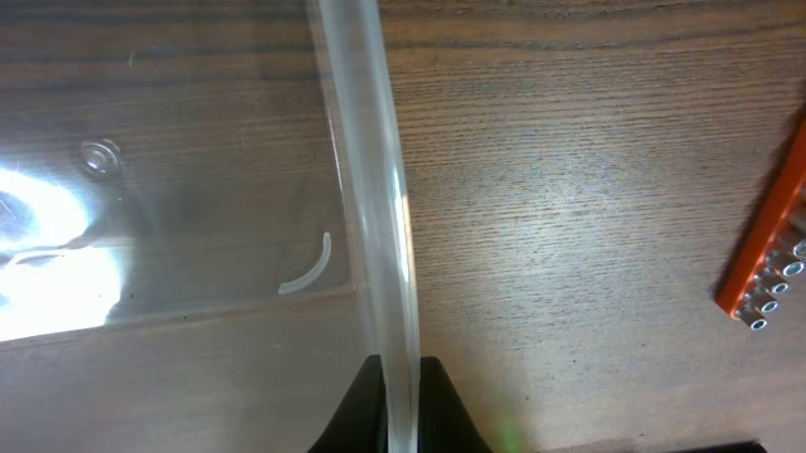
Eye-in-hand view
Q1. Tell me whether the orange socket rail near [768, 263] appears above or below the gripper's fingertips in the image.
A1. Above

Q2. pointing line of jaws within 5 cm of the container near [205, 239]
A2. No

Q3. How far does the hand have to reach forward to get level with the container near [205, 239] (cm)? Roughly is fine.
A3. 8 cm

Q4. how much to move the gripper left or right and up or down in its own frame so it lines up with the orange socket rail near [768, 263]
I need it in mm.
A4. 183 mm right / 30 mm down

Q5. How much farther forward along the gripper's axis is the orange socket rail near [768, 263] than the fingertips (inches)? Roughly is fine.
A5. 4 in

